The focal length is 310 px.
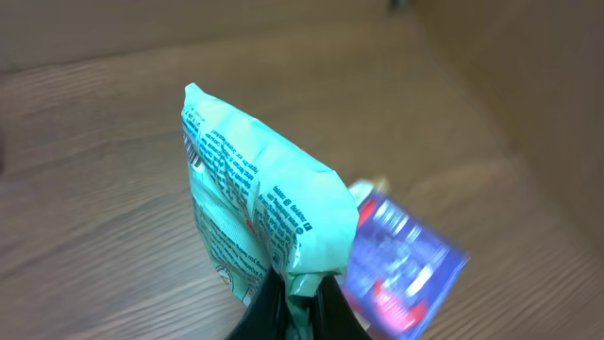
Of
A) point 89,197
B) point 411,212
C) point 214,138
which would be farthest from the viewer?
point 411,212

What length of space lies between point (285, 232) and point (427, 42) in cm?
68.8

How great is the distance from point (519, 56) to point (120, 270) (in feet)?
2.186

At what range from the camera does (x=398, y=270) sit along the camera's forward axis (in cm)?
32.0

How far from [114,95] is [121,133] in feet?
0.222

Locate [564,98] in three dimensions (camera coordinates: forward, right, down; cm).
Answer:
(46.7, 40.9, -10.8)

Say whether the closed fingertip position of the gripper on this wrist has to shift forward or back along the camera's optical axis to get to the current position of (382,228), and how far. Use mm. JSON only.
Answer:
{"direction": "forward", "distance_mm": 248}

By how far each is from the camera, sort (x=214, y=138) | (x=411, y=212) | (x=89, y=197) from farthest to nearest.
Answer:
(x=411, y=212), (x=89, y=197), (x=214, y=138)

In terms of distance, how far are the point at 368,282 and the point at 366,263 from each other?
20 millimetres

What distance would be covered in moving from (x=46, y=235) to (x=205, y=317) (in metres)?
0.216

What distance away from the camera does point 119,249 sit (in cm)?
37.5

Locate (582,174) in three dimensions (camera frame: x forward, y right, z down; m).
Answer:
(0.487, 0.455, 0.009)

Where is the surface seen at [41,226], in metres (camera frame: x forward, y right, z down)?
(0.368, -0.313, 0.070)

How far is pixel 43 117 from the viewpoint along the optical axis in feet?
1.394

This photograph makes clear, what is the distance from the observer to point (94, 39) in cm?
45.4

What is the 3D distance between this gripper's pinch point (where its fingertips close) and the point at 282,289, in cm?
1.3

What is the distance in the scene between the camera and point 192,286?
373 millimetres

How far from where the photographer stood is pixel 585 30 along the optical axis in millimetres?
417

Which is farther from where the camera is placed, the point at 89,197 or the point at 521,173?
the point at 521,173

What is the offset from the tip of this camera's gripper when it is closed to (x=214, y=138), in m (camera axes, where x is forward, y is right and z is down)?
(0.010, -0.029, -0.045)

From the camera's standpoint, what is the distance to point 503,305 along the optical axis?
437 millimetres

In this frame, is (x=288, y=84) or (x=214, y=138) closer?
(x=214, y=138)

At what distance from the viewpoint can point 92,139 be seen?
1.397 ft

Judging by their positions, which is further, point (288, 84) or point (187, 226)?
point (288, 84)

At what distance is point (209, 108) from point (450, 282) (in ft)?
1.035

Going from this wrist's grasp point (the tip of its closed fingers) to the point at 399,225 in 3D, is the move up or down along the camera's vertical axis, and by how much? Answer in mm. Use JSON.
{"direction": "down", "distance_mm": 29}

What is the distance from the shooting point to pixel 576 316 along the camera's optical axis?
450 mm
